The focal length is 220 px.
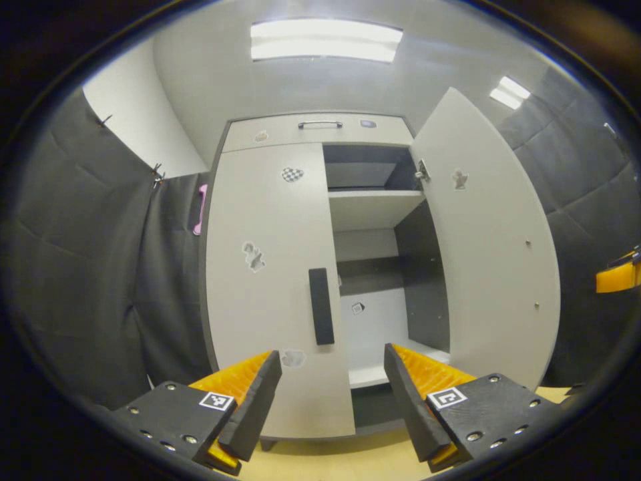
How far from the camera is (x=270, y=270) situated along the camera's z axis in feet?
1.259

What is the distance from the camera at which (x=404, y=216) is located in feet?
1.972

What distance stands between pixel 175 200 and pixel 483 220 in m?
1.356

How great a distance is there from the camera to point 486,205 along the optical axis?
0.274 metres

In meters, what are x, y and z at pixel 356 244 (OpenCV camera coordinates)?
(0.121, 0.014, 0.705)

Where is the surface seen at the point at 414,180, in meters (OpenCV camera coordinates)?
(0.243, -0.179, 0.495)

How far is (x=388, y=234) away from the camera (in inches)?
28.04

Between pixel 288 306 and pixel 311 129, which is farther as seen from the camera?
pixel 311 129

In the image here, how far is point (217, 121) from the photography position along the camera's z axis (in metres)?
1.855

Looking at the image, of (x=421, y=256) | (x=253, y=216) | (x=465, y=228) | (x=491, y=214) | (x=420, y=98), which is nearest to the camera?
(x=491, y=214)

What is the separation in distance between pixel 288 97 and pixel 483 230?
224.0cm

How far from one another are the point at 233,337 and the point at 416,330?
0.520 meters

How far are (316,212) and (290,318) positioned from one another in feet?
0.776

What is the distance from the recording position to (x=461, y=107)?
261mm

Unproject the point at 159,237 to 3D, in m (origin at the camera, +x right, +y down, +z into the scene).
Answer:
(-0.859, -0.023, 0.908)

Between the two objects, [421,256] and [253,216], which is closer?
[253,216]

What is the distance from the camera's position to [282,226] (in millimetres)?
412

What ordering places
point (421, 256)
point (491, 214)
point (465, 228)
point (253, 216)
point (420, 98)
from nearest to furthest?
point (491, 214)
point (465, 228)
point (253, 216)
point (421, 256)
point (420, 98)

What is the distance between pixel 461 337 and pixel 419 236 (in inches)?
12.32

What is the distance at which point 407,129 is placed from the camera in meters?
0.541

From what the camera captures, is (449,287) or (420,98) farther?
(420,98)

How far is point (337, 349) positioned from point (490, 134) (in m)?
0.500

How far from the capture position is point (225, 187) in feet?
1.444
